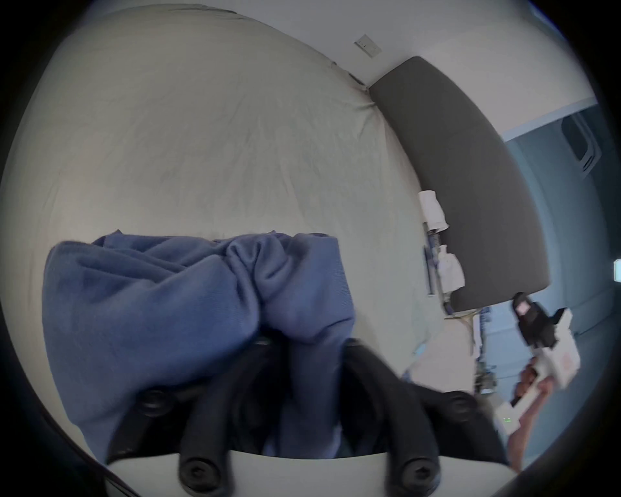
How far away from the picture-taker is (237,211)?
0.521ft

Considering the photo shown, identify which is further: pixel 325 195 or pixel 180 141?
pixel 325 195

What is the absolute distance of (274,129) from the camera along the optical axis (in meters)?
0.22

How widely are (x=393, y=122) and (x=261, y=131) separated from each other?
3.291 feet

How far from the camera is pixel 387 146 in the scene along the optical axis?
57.9 centimetres

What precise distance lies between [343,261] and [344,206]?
0.291ft

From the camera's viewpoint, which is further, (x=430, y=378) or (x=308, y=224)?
(x=430, y=378)

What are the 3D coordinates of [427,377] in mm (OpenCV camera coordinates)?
(555, 611, 620)

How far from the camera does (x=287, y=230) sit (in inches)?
7.47

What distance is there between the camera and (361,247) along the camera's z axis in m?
0.27

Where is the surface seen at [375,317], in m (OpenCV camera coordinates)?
(0.095, 0.101, 0.251)

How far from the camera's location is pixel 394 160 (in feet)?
1.89

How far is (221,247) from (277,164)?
131 millimetres

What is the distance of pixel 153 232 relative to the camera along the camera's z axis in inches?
4.19

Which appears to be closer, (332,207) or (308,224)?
(308,224)

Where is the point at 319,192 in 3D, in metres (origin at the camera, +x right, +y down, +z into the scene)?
(0.012, -0.077, 0.240)

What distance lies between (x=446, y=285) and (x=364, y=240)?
1.707 feet

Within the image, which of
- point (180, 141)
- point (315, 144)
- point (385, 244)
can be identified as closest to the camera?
point (180, 141)

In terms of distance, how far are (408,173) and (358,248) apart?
0.61 meters

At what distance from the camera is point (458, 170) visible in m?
0.58

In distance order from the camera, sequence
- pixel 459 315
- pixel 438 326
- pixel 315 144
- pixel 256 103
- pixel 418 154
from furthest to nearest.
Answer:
1. pixel 418 154
2. pixel 459 315
3. pixel 438 326
4. pixel 315 144
5. pixel 256 103

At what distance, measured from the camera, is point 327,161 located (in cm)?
27.7

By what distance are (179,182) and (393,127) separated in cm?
111.0
